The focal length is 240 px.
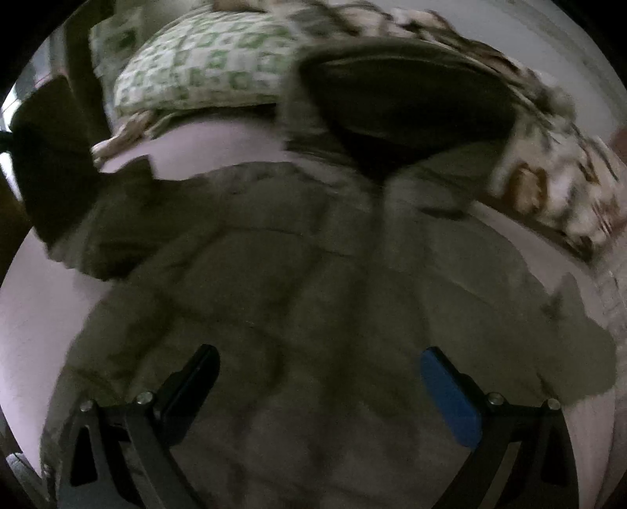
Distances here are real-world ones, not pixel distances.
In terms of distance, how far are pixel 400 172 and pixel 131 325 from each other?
339 millimetres

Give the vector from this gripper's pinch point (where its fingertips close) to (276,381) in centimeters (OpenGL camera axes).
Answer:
(-3.0, -3.8, -2.8)

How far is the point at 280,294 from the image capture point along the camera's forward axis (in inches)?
7.66

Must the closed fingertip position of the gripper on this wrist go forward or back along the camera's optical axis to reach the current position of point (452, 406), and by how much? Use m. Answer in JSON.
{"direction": "back", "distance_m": 0.056}

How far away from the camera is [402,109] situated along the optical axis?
0.665 ft

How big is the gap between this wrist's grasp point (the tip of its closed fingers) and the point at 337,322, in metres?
0.06

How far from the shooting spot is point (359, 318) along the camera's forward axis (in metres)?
0.20

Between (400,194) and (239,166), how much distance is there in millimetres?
210

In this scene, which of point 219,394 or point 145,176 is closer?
point 219,394

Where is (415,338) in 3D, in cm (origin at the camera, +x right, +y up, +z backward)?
(8.4, -5.5, -19.1)

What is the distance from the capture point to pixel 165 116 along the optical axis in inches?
13.92

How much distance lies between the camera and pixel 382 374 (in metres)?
0.17

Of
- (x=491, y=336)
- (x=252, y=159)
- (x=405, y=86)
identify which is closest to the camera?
(x=405, y=86)

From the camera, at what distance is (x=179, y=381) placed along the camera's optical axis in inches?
2.94

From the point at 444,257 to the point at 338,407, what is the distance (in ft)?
0.62

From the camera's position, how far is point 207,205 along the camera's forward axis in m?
0.24

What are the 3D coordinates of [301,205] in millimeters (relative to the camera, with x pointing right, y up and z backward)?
(-17, 74, -252)

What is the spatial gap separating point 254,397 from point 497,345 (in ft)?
0.75

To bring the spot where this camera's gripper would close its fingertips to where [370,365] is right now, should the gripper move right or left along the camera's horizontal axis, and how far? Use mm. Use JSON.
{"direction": "right", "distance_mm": 39}

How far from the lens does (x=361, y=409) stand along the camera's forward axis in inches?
6.09

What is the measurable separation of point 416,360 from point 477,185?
239mm

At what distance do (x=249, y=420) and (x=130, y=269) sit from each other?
0.574 ft

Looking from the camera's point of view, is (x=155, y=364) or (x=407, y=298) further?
(x=407, y=298)

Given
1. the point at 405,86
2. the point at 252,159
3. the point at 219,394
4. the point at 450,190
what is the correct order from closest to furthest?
the point at 219,394
the point at 405,86
the point at 450,190
the point at 252,159

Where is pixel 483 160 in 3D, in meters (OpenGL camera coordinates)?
(0.205, 0.141, -0.222)

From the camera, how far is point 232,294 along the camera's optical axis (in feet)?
0.61

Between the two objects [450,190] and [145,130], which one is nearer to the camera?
[450,190]
